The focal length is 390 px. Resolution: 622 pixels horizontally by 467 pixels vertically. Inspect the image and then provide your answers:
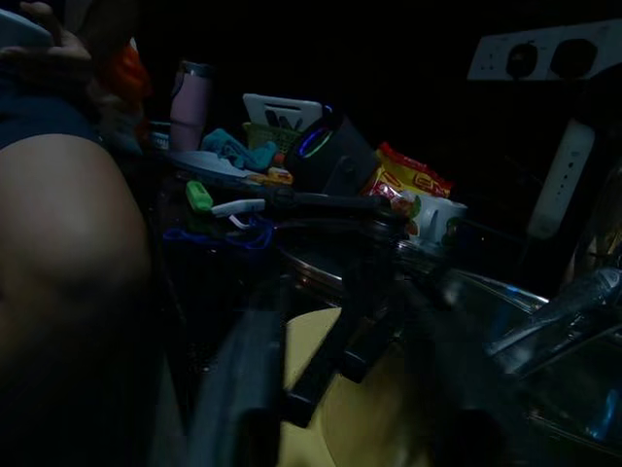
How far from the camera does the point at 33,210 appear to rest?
0.34 meters

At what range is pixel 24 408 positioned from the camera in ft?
1.16

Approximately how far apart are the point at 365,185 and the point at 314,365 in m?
0.57

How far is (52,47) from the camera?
1.478 ft

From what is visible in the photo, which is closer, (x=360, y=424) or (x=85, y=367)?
(x=360, y=424)

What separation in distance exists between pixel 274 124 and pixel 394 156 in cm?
35.0

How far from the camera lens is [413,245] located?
1.632 ft

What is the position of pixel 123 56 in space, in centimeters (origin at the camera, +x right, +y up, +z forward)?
(-38.3, 34.0, 79.3)

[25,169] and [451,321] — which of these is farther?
[25,169]

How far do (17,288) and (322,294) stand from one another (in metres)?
0.25

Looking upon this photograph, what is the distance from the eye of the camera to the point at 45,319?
0.32 metres

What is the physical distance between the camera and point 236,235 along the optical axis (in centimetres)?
43.9

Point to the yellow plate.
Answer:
[335,388]

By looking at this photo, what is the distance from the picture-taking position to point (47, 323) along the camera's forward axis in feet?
1.05

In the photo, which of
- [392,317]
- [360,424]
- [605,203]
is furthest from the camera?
[605,203]

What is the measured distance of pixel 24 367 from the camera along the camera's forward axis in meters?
0.33

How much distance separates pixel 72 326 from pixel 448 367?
34.4cm

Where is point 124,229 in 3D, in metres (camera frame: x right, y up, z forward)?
(-0.168, -0.004, 0.351)
